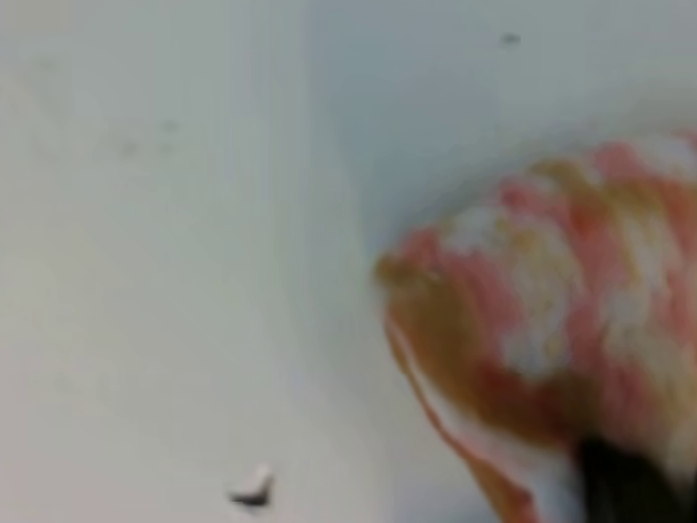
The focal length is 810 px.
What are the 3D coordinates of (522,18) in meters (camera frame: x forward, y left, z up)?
(0.132, -0.027, 0.039)

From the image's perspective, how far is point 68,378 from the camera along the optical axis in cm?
12.0

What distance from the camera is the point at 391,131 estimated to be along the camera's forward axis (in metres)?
0.13

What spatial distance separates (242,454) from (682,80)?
0.10 m

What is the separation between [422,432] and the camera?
13.5cm

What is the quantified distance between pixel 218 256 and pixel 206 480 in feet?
0.12

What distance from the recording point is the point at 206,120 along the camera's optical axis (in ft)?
0.40

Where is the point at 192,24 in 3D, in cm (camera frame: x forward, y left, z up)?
(11.9, 2.3, 3.4)

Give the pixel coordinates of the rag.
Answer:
[582, 335]

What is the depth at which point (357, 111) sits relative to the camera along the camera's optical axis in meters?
0.13

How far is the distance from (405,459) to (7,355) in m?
0.07

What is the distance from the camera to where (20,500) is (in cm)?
12.0

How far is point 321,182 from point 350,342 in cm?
2.6

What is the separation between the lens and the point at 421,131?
0.13 metres

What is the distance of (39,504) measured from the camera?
0.12 metres
